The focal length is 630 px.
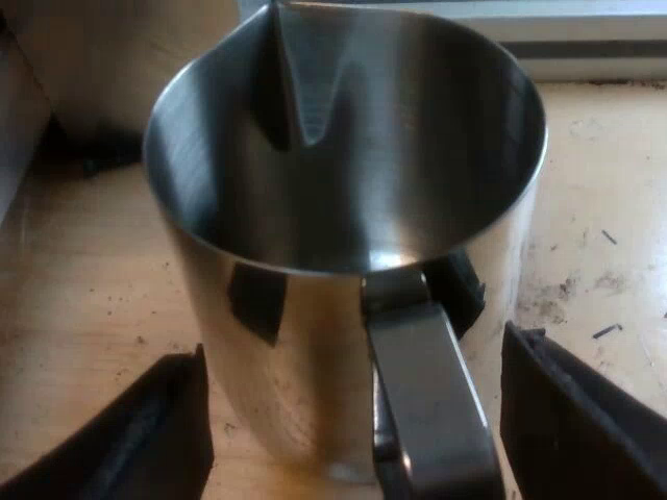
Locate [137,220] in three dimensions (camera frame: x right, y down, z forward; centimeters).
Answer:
(-7.4, -1.5, 22.9)

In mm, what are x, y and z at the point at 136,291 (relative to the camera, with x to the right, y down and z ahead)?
(-68, 10, 209)

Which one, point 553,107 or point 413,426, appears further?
point 553,107

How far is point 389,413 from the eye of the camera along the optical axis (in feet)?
0.30

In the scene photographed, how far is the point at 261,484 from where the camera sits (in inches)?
6.62

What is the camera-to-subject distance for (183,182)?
13.5 centimetres

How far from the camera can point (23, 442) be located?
17.9 cm

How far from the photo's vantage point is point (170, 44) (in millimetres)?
214

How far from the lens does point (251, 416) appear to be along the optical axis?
15.9 centimetres

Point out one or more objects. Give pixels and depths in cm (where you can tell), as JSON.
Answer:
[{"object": "mug", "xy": [344, 156], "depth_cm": 17.6}, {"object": "window sill", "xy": [584, 43]}]

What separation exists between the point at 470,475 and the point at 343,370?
3.5 centimetres

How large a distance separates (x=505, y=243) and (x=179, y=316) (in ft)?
0.41

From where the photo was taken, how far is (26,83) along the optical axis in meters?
0.22

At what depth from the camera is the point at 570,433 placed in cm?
9.3

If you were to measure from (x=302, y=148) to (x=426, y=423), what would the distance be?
0.10 metres

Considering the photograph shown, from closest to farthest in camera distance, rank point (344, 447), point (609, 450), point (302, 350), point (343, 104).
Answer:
point (609, 450) < point (302, 350) < point (344, 447) < point (343, 104)

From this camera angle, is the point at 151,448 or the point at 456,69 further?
the point at 456,69

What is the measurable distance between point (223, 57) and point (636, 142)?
0.17 meters
